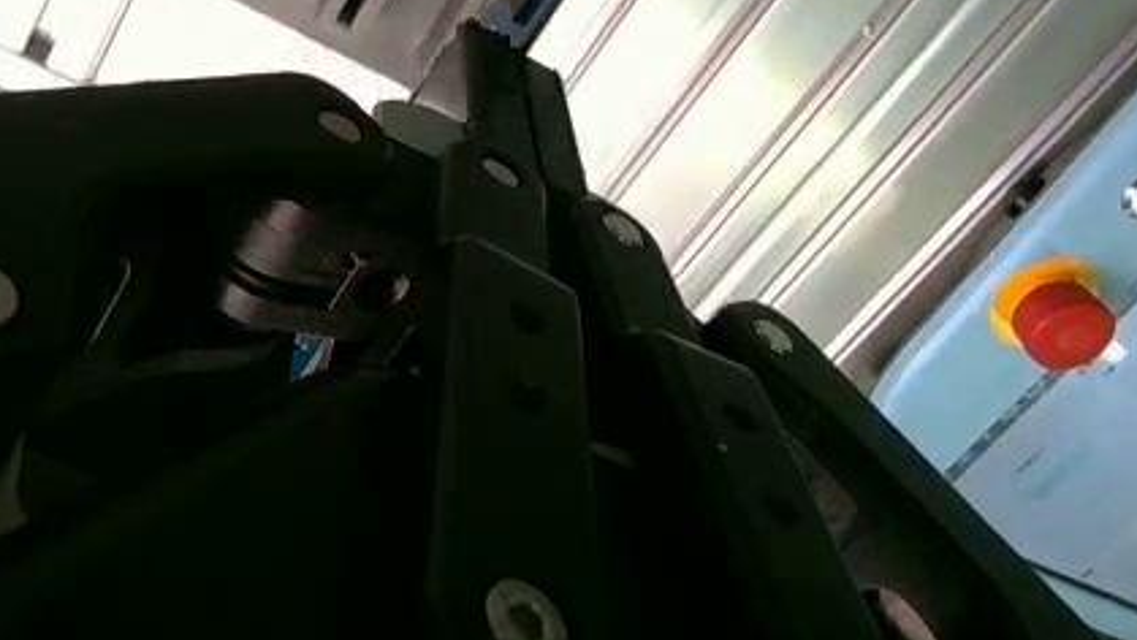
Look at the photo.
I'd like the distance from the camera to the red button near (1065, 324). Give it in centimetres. Somewhere near 35.1 centimetres.
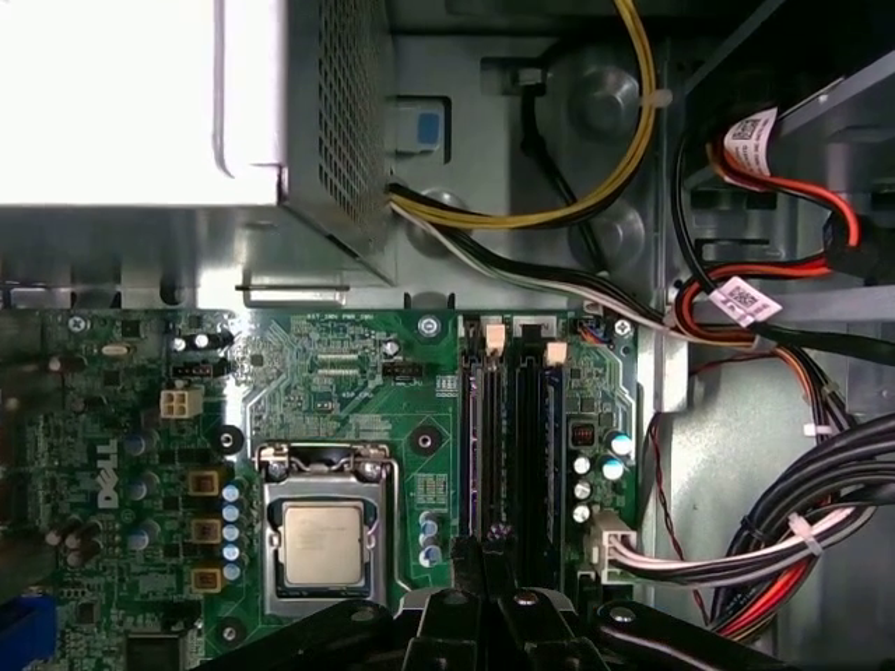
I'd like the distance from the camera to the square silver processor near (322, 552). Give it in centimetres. Somewhere near 20.6 centimetres.
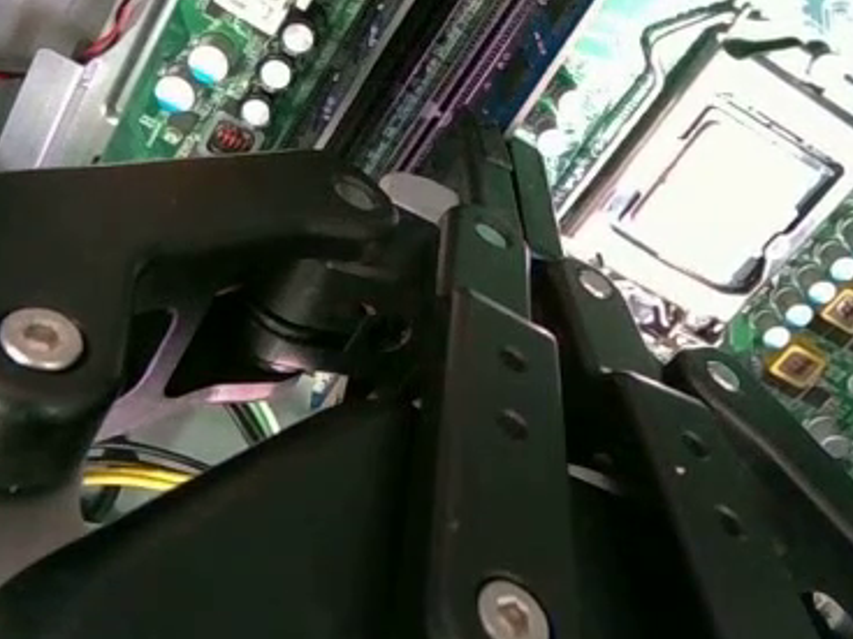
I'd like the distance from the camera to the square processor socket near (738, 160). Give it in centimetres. Somewhere near 19.3 centimetres.
